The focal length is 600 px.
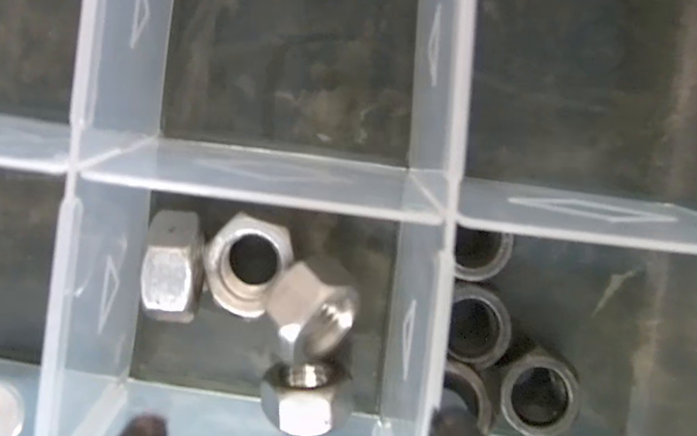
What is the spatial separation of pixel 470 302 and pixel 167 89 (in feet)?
0.32

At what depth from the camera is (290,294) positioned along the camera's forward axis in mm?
156

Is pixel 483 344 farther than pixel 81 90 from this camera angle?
Yes

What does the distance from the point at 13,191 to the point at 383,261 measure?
108 mm

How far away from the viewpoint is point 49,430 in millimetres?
118

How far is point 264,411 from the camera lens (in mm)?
168

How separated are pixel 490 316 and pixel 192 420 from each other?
81 mm

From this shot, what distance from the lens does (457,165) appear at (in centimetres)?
11.1

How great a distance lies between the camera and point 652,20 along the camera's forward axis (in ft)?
0.54

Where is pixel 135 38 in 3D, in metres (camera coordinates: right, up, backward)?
(-0.049, 0.039, -0.130)

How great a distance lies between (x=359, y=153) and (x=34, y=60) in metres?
0.10

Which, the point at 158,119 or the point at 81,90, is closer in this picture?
the point at 81,90

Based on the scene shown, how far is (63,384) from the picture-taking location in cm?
12.2

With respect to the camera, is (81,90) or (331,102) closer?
(81,90)

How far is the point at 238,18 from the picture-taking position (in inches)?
6.31

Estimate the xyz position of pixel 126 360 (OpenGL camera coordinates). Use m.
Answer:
(-0.061, -0.035, -0.167)

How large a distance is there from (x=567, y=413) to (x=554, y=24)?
95 mm

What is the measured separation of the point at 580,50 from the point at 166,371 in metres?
0.14

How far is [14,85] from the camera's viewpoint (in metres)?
0.16

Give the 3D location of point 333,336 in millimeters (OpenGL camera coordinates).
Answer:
(-5, -26, -157)

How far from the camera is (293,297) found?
6.10 inches
